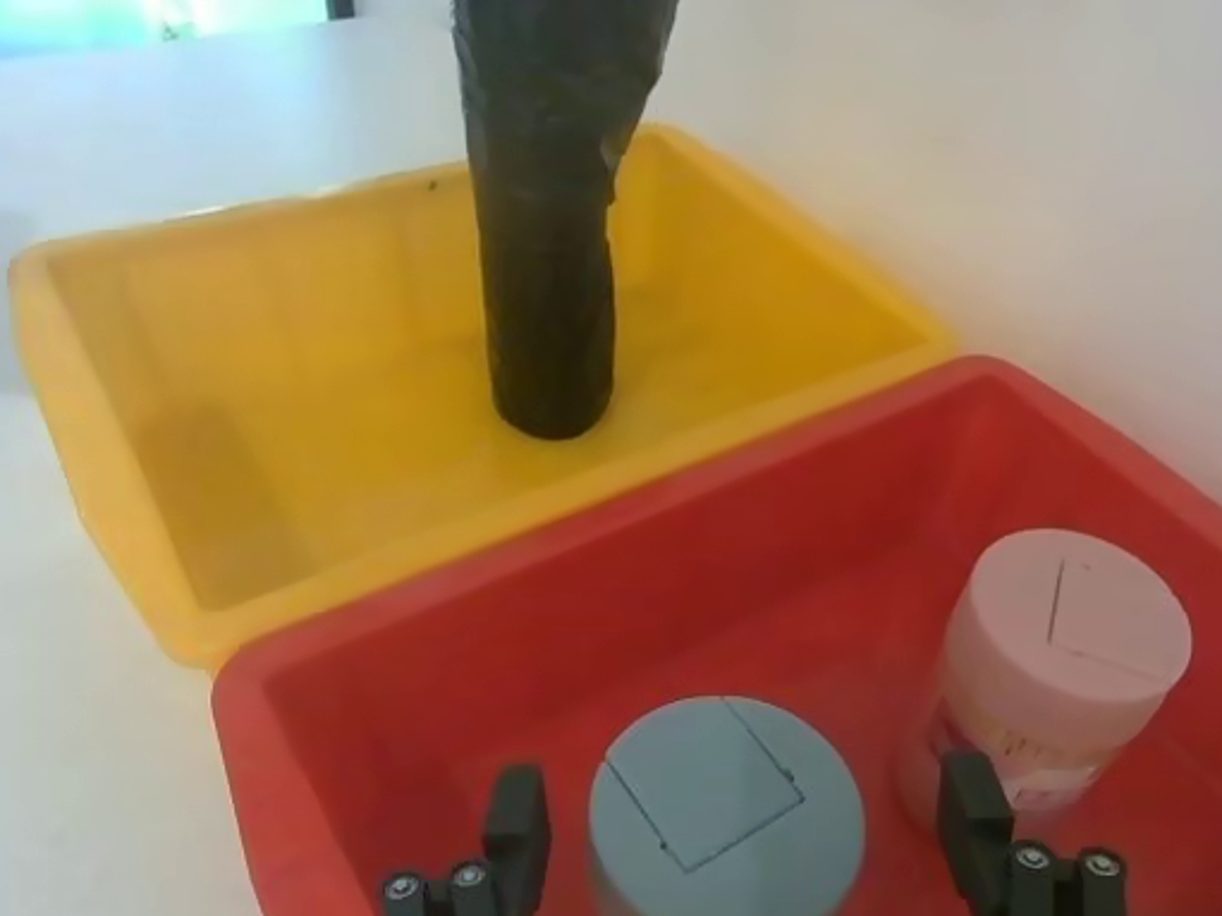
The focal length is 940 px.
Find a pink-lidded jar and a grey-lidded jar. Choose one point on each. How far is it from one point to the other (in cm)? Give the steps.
Pink-lidded jar: pixel (1062, 658), depth ≈ 19.5 cm
Grey-lidded jar: pixel (723, 826), depth ≈ 16.2 cm
Gap in the image plane ≈ 7.6 cm
Depth gap = 19.5 - 16.2 = 3.3 cm
Straight-line distance = sqrt(gap in the image plane^2 + depth gap^2) = sqrt(7.6^2 + 3.3^2) = 8.3 cm
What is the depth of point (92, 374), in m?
0.249
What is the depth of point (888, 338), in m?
0.309
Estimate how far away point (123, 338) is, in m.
0.304
